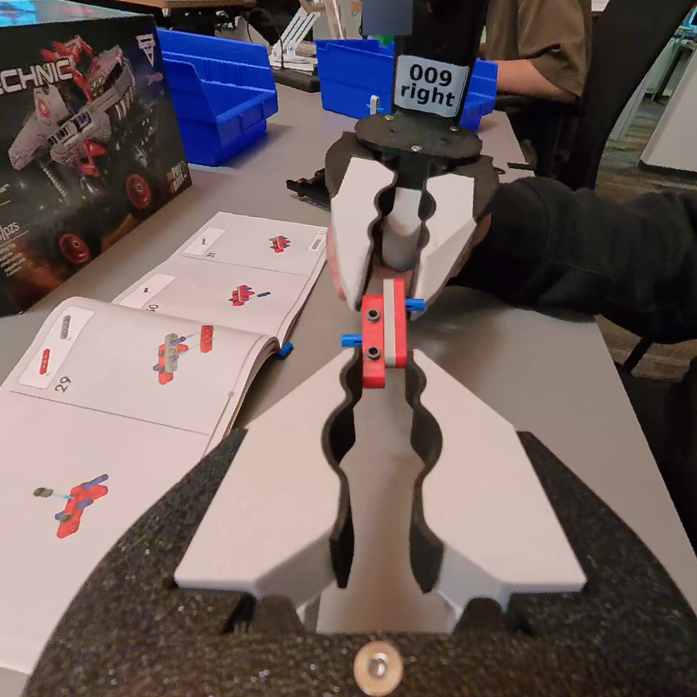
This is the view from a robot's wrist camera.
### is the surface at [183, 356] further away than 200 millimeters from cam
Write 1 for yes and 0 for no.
1

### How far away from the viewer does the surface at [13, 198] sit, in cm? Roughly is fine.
I'd say 29 centimeters.

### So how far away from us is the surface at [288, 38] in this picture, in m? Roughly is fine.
The surface at [288, 38] sits about 1.18 meters away.

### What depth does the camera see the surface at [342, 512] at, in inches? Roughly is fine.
It's about 3 inches away.

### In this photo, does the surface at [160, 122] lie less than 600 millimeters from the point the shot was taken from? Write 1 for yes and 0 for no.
1

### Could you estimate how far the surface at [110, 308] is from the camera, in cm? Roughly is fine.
Approximately 26 centimeters.

